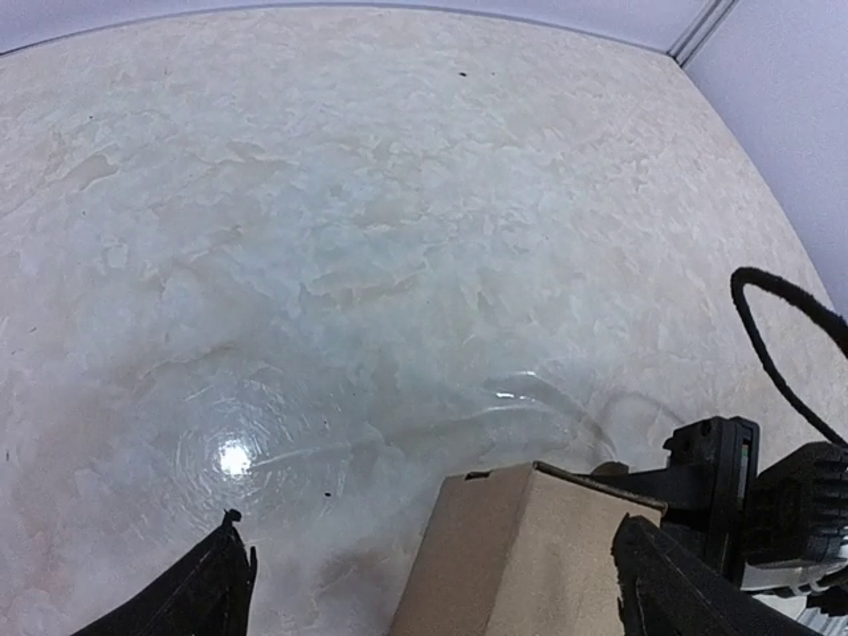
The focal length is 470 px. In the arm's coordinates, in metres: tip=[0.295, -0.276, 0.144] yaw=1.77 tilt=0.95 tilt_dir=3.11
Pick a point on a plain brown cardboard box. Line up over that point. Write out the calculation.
Plain brown cardboard box: pixel (513, 562)
Where the gripper would land: (346, 539)
Offset right in the image ≈ 0.037 m
Offset up in the image ≈ -0.008 m
Image right, in the arm's axes = (cos(yaw), sin(yaw)) = (cos(1.77), sin(1.77)) = (-0.198, 0.980)
Image up, in the arm's axes = (-sin(yaw), cos(yaw)) = (-0.980, -0.198)
Move = offset right × image right + offset up × image up = 0.037 × (-0.198, 0.980) + (-0.008) × (-0.980, -0.198) = (0.001, 0.038) m
Target = tip + move = (0.295, -0.276) + (0.001, 0.038) = (0.296, -0.238) m
Length of the move = √(0.001² + 0.038²) = 0.038 m
Lined up to begin with (within 0.02 m)? 0.038 ≥ 0.02, so no
